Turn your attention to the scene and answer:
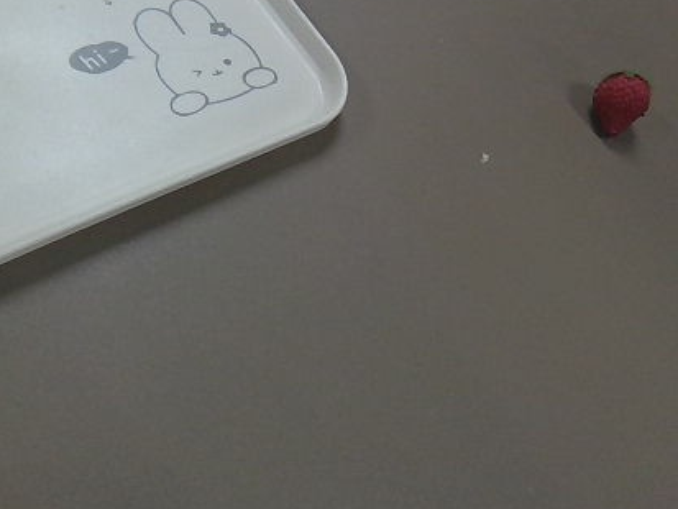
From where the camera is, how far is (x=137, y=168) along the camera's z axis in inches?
12.89

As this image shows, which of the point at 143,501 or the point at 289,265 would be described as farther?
the point at 289,265

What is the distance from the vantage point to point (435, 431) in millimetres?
318

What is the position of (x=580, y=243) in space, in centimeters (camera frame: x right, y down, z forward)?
(12.6, -0.6, 39.8)

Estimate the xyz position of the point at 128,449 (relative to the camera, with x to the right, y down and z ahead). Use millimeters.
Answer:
(-75, 70, 273)

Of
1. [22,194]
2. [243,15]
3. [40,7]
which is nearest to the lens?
[22,194]

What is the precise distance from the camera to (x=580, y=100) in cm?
45.4

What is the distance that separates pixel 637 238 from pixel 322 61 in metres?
0.194

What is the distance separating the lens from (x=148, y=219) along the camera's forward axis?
31.9 centimetres

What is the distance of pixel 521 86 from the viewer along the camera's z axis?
0.441 metres

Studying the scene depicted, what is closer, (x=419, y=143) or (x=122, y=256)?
(x=122, y=256)

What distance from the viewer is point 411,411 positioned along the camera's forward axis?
31.8 cm

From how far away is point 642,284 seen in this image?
0.399 meters

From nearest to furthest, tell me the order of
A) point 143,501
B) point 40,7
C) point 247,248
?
point 143,501, point 247,248, point 40,7

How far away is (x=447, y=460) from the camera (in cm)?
31.3

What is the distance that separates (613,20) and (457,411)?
12.36 inches

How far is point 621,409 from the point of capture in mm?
356

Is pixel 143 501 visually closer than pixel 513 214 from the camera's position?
Yes

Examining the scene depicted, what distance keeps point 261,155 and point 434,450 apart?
152 millimetres

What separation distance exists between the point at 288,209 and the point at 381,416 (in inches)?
3.98

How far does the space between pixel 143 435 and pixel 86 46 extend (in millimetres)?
181

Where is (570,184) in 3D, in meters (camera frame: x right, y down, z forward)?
(0.126, -0.038, 0.416)

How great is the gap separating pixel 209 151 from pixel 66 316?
10.0 cm
